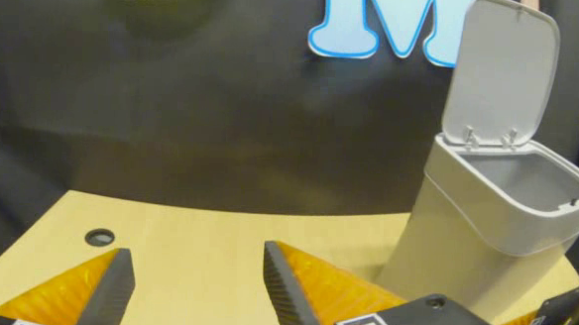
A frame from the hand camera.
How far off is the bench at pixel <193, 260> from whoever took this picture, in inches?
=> About 18.8 in.
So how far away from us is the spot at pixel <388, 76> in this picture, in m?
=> It's about 0.522 m away.
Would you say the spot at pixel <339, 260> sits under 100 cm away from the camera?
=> yep
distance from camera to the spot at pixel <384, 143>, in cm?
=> Somewhere near 58.4 cm.
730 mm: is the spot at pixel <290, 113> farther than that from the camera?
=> nope
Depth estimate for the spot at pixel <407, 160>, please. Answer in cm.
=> Maybe 61.0 cm.
